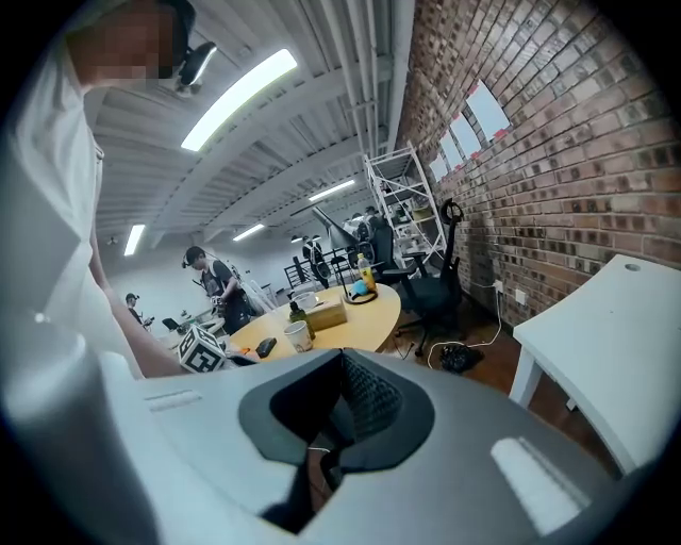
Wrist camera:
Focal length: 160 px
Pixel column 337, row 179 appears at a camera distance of 407.7 cm.
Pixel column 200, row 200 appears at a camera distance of 284.0 cm.
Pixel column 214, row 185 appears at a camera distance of 262.5 cm.
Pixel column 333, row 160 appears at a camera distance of 301.2 cm.
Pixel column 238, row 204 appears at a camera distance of 371.4 cm.
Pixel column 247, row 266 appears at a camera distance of 482.1 cm.
